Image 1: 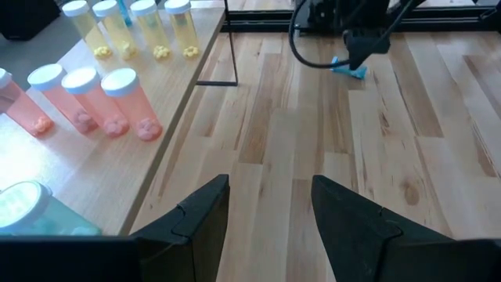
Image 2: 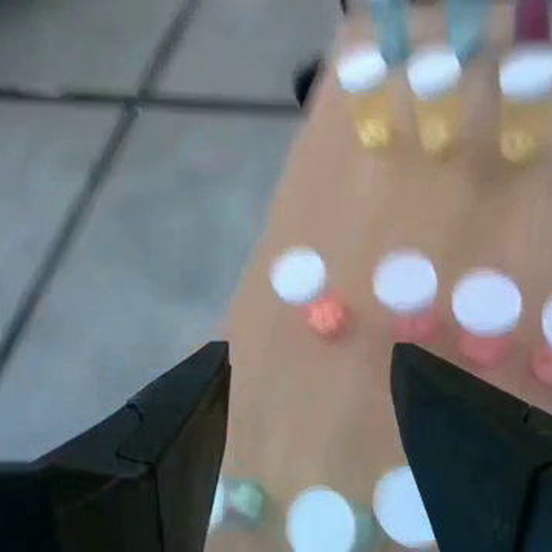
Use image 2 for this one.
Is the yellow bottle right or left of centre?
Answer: Right.
